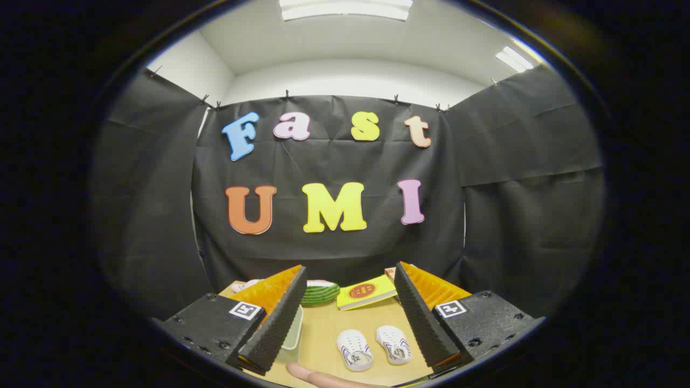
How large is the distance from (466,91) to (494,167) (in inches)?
47.93

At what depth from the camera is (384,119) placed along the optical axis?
1023 mm

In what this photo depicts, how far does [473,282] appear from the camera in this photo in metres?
0.846

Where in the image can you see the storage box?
(294, 331)

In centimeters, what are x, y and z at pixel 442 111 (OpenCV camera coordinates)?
(74.5, -77.8, 108.2)

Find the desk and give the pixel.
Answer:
(323, 329)

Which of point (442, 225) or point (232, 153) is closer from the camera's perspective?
point (232, 153)

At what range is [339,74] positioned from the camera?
3.517ft

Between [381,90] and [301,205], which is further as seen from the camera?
[381,90]

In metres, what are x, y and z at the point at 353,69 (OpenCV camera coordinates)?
(0.034, -1.231, 1.088)

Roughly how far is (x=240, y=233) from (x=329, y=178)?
2.098 feet

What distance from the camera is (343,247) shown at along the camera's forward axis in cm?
90.3

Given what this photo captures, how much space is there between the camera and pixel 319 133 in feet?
3.118

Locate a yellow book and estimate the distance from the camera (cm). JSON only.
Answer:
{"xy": [366, 292], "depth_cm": 65.6}

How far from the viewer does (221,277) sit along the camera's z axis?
76.9 centimetres

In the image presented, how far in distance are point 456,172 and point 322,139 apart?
936 mm

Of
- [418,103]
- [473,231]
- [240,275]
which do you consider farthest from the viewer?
[418,103]

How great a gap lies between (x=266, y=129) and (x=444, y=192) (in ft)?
4.011

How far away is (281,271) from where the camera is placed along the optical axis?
32.99 inches

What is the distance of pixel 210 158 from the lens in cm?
81.3
